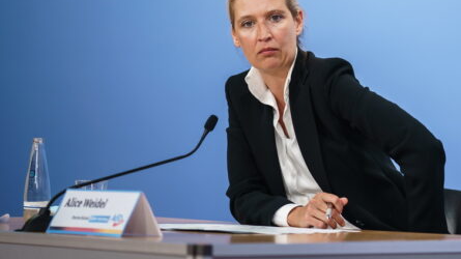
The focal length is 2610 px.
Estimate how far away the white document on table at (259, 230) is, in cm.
505.2
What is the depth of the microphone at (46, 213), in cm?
498.0
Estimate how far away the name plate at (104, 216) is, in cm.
483.6
